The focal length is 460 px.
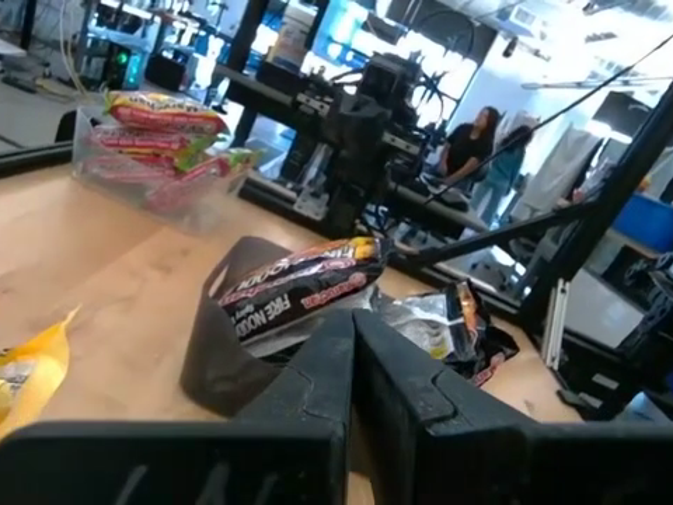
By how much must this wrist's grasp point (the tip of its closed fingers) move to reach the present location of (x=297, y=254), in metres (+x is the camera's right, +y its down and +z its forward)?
(-0.033, -0.019, 0.230)

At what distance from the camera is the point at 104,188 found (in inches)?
20.61

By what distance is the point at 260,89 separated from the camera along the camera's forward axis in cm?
108.9

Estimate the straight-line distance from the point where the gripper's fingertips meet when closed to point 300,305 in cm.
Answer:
19.8

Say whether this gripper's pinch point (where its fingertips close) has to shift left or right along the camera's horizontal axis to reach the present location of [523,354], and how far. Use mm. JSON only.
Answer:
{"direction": "right", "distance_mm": 274}

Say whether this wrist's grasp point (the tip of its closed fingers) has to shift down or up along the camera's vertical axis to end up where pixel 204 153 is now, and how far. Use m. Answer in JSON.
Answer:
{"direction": "up", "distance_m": 0.136}

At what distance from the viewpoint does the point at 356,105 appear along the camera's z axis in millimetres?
557

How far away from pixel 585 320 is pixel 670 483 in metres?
2.71

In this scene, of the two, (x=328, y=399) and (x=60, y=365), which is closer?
(x=328, y=399)

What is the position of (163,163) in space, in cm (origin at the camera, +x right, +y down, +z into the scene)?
(-20.1, -10.3, 51.4)

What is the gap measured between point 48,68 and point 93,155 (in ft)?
13.89

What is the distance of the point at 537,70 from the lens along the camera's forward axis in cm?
441.0

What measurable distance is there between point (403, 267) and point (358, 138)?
0.919 feet

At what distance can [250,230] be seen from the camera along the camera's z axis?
24.89 inches

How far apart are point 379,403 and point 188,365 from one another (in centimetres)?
26.2

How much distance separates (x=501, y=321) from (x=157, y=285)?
0.58 metres

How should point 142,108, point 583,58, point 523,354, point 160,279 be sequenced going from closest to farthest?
point 160,279, point 142,108, point 523,354, point 583,58

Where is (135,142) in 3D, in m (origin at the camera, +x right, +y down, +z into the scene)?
(-0.232, -0.127, 0.509)

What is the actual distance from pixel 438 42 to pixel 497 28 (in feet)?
2.33

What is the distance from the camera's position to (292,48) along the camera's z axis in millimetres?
1315

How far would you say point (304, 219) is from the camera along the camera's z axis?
746 millimetres

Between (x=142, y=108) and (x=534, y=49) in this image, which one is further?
(x=534, y=49)

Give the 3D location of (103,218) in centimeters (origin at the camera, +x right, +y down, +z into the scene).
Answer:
(-25.1, -3.7, 47.3)

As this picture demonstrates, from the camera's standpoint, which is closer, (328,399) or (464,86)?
(328,399)

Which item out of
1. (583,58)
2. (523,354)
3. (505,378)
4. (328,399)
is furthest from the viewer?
(583,58)

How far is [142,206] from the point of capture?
528 mm

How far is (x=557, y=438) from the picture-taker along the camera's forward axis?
0.04 m
